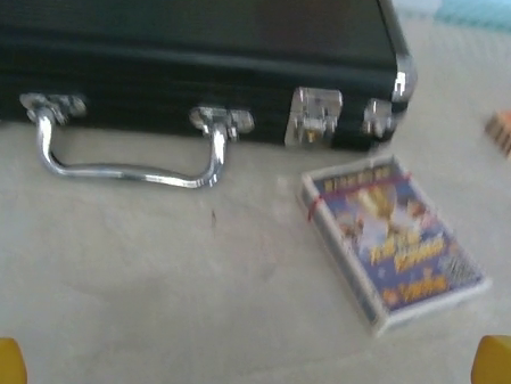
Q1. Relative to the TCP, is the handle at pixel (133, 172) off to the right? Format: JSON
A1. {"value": false}

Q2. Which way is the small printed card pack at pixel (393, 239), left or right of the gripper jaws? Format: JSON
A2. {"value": "right"}

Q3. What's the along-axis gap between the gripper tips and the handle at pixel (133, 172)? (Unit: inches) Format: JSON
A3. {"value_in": 6.3}

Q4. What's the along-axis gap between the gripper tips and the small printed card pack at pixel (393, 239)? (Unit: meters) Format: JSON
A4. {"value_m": 0.118}

